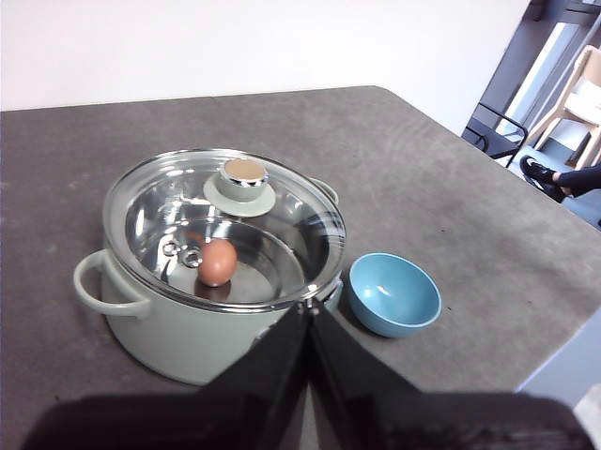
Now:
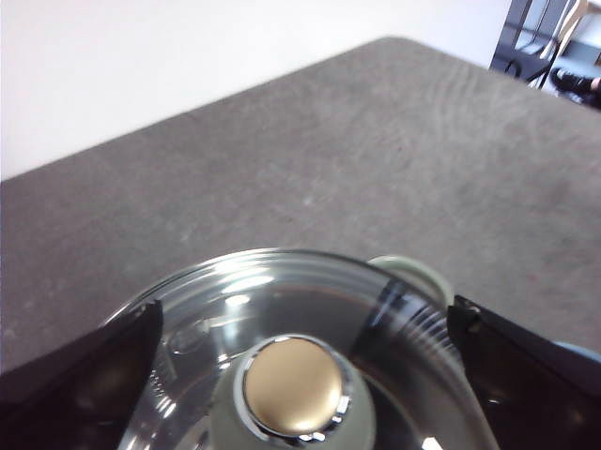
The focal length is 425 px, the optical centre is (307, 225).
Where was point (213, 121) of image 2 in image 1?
[229, 107]
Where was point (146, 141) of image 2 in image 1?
[179, 107]
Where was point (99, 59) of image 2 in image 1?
[163, 43]
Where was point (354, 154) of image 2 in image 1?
[322, 150]
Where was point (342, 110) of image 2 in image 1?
[323, 123]
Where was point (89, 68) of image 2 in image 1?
[155, 47]
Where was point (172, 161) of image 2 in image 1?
[194, 123]
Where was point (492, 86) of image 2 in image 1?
[438, 136]
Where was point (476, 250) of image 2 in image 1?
[381, 221]
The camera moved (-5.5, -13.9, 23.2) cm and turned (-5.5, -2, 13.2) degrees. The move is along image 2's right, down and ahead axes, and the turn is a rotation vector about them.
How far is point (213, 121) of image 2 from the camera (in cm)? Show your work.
Match in image 1: (229, 107)
Lens distortion: small
Corrected for the turn = (229, 107) rotated by (5.5, 2, -13.2) degrees = (212, 83)
Parallax in y = 83 - 121 = -38 px
Pixels from centre = 83 - 225 = -142 px
Depth = (focal length * move down - pixels from centre * move ahead) / parallax = (425 * (-13.9) - (-142) * 23.2) / (-38) = (-5907.5 - (-3294.4)) / (-38) = -2613.1 / (-38) = 68.8 cm
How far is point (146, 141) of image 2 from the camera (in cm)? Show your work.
Match in image 1: (179, 107)
Lens distortion: small
Corrected for the turn = (179, 107) rotated by (5.5, 2, -13.2) degrees = (163, 95)
Parallax in y = 95 - 141 = -46 px
Pixels from centre = 95 - 225 = -130 px
Depth = (focal length * move down - pixels from centre * move ahead) / parallax = (425 * (-13.9) - (-130) * 23.2) / (-46) = (-5907.5 - (-3016)) / (-46) = -2891.5 / (-46) = 62.9 cm
